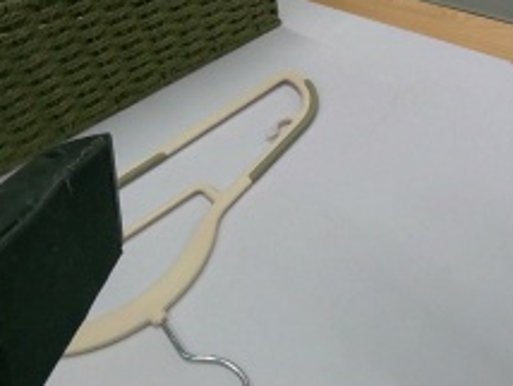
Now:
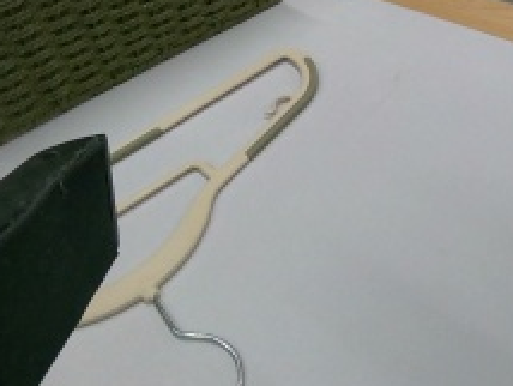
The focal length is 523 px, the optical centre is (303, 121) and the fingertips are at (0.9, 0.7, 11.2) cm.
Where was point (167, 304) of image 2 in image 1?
[175, 327]
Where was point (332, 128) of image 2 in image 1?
[333, 149]
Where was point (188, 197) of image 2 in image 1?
[193, 221]
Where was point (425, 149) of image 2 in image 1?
[424, 169]
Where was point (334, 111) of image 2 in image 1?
[335, 132]
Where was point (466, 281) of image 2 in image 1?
[468, 296]
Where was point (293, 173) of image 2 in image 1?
[296, 195]
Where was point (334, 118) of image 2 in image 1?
[335, 139]
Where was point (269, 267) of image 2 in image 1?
[275, 288]
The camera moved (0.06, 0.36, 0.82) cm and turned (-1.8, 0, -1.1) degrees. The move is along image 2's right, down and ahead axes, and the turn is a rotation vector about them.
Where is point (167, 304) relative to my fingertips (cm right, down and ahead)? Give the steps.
Same point in image 1: (175, 327)
Lens distortion: small
Without the rotation = (175, 327) rotated by (1.8, 0, 1.1) degrees = (173, 306)
Shift in x = 173 − 167 = 6 px, too small to triangulate
Depth ≈ 27.1 cm
Right of the camera = (x − centre x) × depth ÷ focal length = (167 − 303) × 27.1 ÷ 523 = -7.0 cm
Down from the camera = (y − centre y) × depth ÷ focal length = (304 − 121) × 27.1 ÷ 523 = 9.5 cm
From the fingertips = (right, down, depth) − fingertips = (-7.0, 9.5, 27.1) − (0.9, 0.7, 11.2) = (-7.9, 8.8, 15.9) cm
Would closing now pinch that exact spot? no
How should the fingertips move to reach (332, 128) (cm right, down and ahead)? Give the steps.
Same point in image 1: (333, 149)
Lens distortion: small
Without the rotation = (333, 149) rotated by (1.8, 0, 1.1) degrees = (333, 133)
Shift in y = 133 − 128 = 5 px, too small to triangulate
Depth ≈ 36.7 cm
Right of the camera = (x − centre x) × depth ÷ focal length = (332 − 303) × 36.7 ÷ 523 = 2.0 cm
Down from the camera = (y − centre y) × depth ÷ focal length = (128 − 121) × 36.7 ÷ 523 = 0.5 cm
From the fingertips = (right, down, depth) − fingertips = (2.0, 0.5, 36.7) − (0.9, 0.7, 11.2) = (1.1, -0.2, 25.5) cm
Would closing now pinch that exact spot? no
